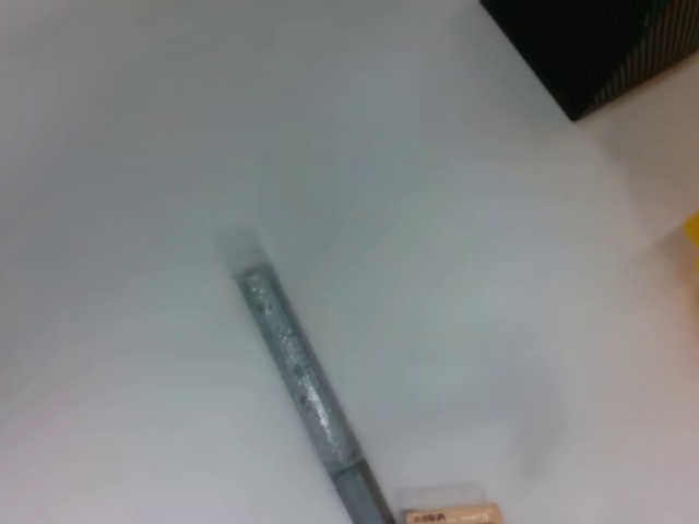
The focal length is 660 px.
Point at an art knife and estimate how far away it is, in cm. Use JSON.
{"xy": [307, 394], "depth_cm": 24.2}
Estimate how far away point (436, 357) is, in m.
0.25
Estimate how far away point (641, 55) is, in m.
0.24
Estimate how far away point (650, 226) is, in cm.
27.0
